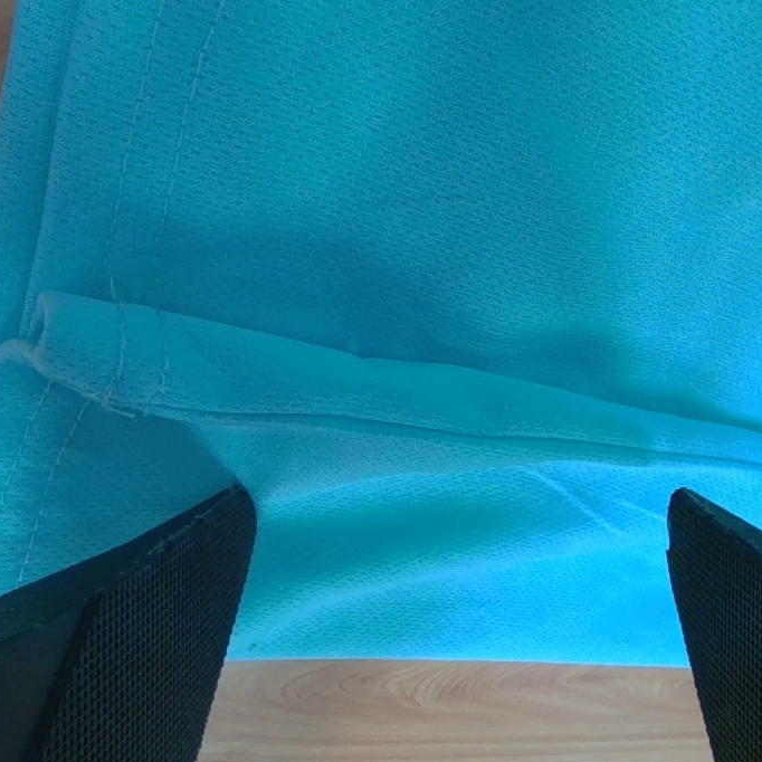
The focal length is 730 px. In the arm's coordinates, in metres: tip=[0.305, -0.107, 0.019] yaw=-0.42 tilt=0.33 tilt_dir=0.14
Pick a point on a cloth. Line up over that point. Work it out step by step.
Cloth: pixel (473, 269)
Where the gripper would land: (449, 481)
Offset right in the image ≈ 0.007 m
Offset up in the image ≈ 0.047 m
Image right, in the arm's axes = (cos(yaw), sin(yaw)) = (cos(-0.42), sin(-0.42)) = (0.913, -0.408)
Image up, in the arm's axes = (-sin(yaw), cos(yaw)) = (0.408, 0.913)
Move = offset right × image right + offset up × image up = 0.007 × (0.913, -0.408) + 0.047 × (0.408, 0.913) = (0.026, 0.040) m
New position = tip + move = (0.305, -0.107) + (0.026, 0.040) = (0.331, -0.067) m
Length of the move = √(0.026² + 0.040²) = 0.048 m
Lined up to begin with (within 0.02 m)? 0.048 ≥ 0.02, so no
